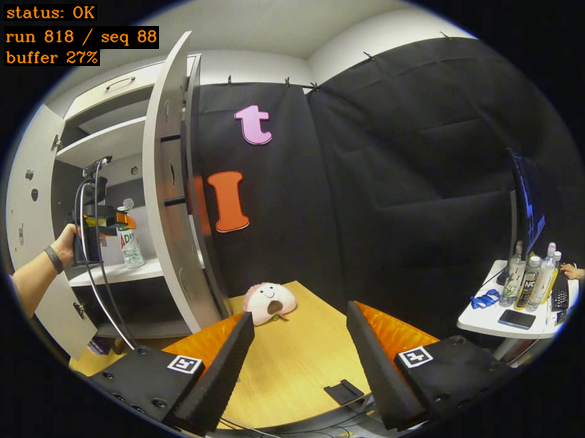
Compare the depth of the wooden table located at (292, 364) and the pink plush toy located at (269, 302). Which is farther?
pink plush toy

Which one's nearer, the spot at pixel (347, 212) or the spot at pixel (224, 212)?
spot at pixel (224, 212)

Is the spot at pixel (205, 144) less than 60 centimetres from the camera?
no

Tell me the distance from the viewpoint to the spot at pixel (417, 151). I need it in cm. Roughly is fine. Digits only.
67

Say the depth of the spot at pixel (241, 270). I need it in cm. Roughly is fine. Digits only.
93

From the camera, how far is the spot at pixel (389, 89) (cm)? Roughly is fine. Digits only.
67

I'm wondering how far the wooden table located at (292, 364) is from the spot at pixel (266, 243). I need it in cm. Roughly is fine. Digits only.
65

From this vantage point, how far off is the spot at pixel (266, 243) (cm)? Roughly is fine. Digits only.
98

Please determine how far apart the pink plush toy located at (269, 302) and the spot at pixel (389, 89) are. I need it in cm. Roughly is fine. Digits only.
120

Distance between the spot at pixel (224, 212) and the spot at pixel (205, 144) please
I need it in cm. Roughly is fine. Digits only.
40

